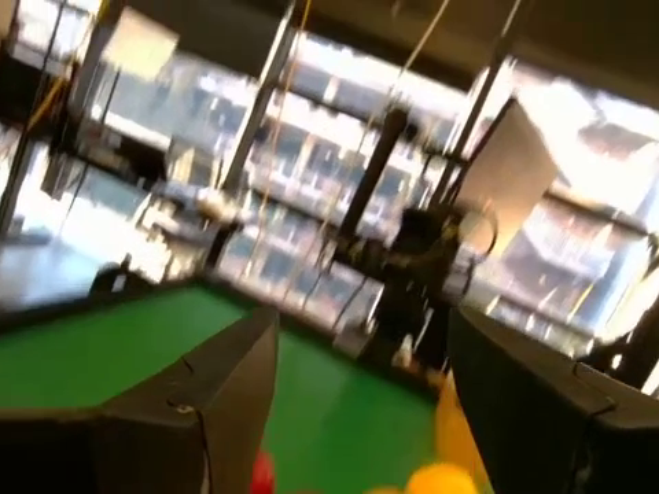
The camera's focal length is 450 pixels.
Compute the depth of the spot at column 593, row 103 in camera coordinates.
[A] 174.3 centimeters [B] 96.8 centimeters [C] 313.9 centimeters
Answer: C
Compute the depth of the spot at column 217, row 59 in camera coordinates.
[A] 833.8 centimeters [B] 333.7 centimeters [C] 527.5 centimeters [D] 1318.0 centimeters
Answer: B
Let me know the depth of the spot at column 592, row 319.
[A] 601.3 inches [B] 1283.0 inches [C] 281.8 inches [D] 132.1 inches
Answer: D
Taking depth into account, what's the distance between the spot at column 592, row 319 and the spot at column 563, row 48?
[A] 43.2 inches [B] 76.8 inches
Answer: B
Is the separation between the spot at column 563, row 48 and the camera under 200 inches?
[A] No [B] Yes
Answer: B
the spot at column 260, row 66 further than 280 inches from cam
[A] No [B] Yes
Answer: A
